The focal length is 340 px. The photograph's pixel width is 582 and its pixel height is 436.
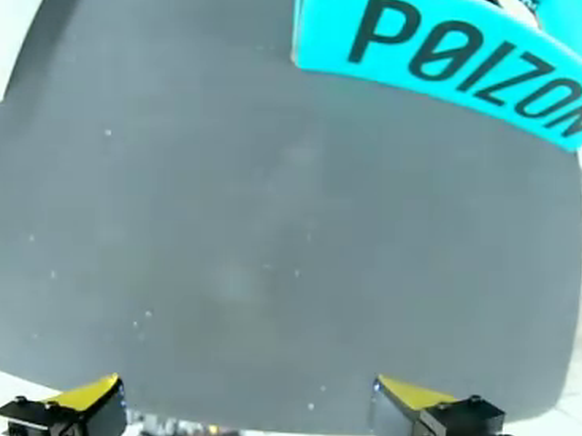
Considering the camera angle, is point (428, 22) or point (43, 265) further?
point (43, 265)

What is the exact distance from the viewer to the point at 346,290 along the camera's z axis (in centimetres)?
30.4

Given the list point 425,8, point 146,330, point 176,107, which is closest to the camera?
point 425,8

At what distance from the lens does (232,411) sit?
0.28 metres

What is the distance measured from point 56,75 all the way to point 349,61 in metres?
0.34

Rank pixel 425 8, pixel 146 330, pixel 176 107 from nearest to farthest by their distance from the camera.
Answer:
pixel 425 8
pixel 146 330
pixel 176 107

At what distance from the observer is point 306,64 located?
1.054 feet

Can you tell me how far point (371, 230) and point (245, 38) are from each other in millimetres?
244

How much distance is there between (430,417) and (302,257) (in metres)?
0.24

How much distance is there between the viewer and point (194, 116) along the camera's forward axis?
0.32 meters

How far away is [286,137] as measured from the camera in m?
0.32

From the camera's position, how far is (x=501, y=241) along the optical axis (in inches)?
12.67

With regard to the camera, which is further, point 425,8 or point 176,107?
point 176,107

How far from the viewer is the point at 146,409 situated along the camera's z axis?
0.28 meters

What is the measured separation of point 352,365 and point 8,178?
1.449 feet

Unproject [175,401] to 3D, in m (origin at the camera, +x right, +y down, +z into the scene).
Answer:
(-0.111, 0.179, 0.279)

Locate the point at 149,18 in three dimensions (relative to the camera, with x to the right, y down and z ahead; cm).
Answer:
(-15.9, -25.2, 33.3)

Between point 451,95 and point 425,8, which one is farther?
point 451,95

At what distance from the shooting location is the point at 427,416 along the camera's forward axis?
72mm

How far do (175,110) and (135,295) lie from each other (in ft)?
0.62

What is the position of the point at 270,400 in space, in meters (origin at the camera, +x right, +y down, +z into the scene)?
(-0.017, 0.172, 0.286)

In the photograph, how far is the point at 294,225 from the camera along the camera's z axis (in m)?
0.31

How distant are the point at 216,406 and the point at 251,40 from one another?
0.38 meters
